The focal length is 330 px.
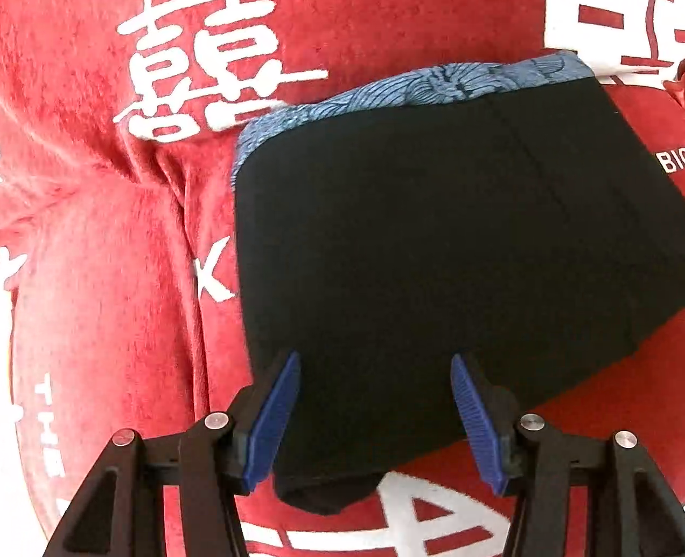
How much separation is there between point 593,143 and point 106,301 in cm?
38.5

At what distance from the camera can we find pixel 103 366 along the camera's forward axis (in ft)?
0.736

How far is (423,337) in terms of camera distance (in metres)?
0.123

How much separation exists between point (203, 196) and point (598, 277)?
297 mm

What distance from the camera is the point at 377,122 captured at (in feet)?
0.521

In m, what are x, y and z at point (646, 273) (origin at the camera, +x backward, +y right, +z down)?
(-0.113, 0.148, -0.001)

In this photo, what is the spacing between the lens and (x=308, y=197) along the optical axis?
0.150 metres

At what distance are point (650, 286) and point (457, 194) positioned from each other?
0.111 metres

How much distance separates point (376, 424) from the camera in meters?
0.115

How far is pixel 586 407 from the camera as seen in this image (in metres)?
0.159

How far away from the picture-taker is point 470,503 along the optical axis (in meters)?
0.156

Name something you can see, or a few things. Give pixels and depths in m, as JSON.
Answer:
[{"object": "red blanket", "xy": [103, 280], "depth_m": 0.251}, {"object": "folded black pants", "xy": [453, 248], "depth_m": 0.132}]

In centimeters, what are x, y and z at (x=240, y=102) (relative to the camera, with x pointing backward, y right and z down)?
(-21.4, -7.8, -12.8)

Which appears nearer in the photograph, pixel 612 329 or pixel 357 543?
pixel 612 329

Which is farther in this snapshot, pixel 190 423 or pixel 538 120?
pixel 190 423

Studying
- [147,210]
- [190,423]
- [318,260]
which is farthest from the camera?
[147,210]

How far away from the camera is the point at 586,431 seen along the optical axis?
15.5 centimetres

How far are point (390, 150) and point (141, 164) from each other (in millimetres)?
224
